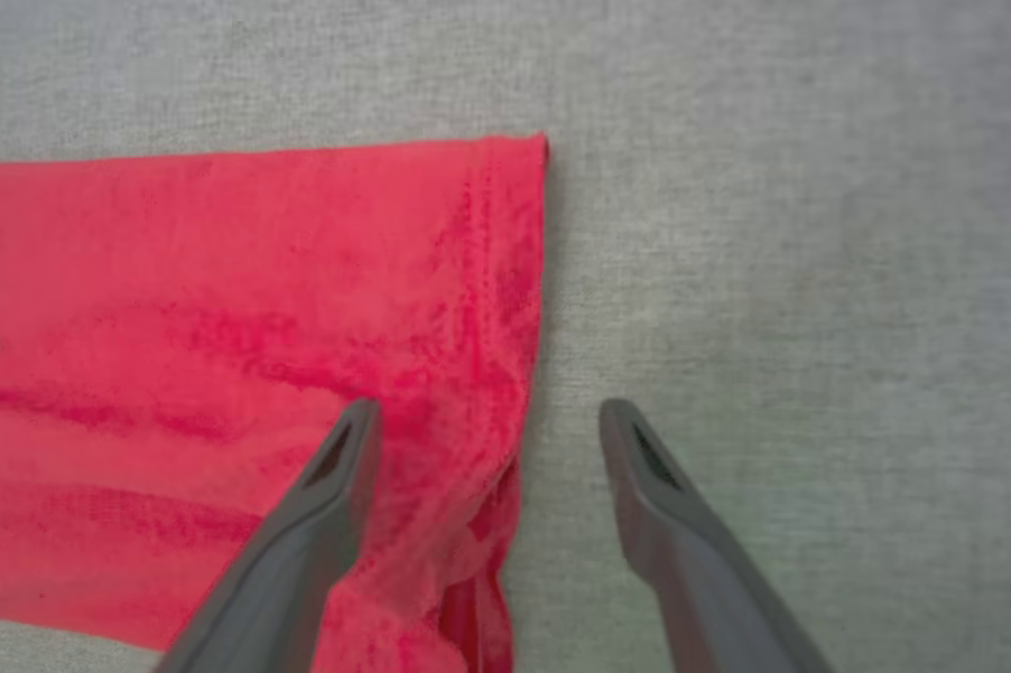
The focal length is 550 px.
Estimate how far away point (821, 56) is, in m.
0.13
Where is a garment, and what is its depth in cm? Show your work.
Pixel: (82, 339)
Opposite edges: (156, 158), (156, 647)
Span in the image = 647 - 158 = 489 px
True span: about 13.9 cm
Depth = focal length * true span / span in the image = 550 * 13.9 / 489 = 15.6 cm
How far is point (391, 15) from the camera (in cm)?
15.1
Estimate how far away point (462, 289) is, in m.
0.13
